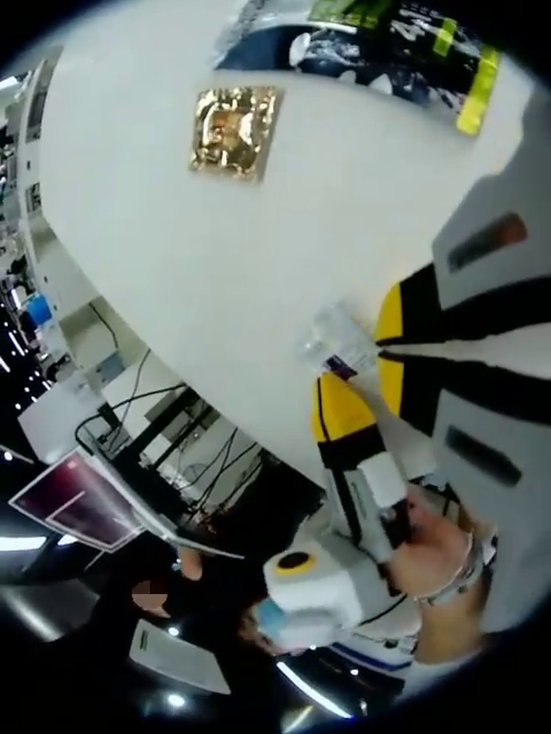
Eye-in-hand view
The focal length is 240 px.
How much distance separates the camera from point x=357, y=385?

approximately 165 mm

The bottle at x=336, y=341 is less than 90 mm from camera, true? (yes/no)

no

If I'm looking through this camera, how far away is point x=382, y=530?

approximately 97 mm

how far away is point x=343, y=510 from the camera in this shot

approximately 137 mm

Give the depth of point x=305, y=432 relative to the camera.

approximately 239 mm

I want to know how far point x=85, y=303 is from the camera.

approximately 2149 mm

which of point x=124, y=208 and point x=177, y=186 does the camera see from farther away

point x=124, y=208

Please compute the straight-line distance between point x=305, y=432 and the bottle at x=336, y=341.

approximately 132 mm

